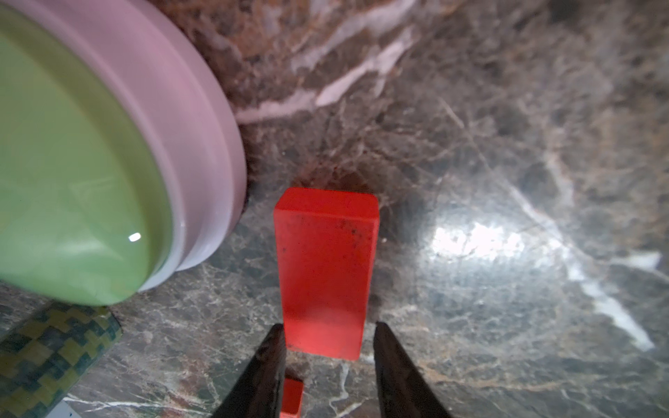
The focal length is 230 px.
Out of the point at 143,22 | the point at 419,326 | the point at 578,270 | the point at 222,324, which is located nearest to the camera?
the point at 143,22

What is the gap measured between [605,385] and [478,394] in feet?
0.15

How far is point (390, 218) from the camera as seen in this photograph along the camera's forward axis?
0.08 m

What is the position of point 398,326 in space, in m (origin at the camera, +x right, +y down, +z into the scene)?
(0.029, 0.049, 0.099)

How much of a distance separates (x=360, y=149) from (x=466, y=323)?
78 mm

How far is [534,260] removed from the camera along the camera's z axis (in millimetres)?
76

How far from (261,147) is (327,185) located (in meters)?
0.02

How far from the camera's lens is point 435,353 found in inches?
4.04

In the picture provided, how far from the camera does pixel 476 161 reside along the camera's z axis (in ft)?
0.21

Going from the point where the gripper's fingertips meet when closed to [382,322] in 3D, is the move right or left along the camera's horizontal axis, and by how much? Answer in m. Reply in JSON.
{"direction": "right", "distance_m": 0.021}

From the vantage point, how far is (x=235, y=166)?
69mm

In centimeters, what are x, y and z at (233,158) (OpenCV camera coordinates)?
(-2.7, -1.2, 6.7)

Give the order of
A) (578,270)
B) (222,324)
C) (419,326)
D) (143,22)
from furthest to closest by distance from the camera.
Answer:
1. (222,324)
2. (419,326)
3. (578,270)
4. (143,22)

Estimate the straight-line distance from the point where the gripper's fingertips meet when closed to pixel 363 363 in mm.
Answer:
34

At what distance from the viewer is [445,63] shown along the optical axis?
0.185ft

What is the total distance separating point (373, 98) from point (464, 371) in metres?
0.12

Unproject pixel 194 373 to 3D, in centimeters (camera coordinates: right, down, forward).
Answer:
(-8.4, 10.0, 14.6)

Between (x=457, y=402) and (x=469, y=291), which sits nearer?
(x=469, y=291)

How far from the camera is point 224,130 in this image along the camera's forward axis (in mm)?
64

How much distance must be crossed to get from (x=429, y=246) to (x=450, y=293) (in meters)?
0.02

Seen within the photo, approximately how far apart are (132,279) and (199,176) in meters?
0.03

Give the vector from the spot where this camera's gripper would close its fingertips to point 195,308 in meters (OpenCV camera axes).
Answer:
(-0.066, -0.001, 0.021)

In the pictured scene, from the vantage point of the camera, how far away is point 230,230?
0.267 ft

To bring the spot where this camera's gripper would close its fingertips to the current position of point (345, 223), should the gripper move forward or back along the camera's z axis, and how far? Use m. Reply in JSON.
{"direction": "back", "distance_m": 0.032}

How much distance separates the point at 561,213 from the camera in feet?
0.22

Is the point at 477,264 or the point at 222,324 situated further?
the point at 222,324

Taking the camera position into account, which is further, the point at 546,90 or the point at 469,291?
the point at 469,291
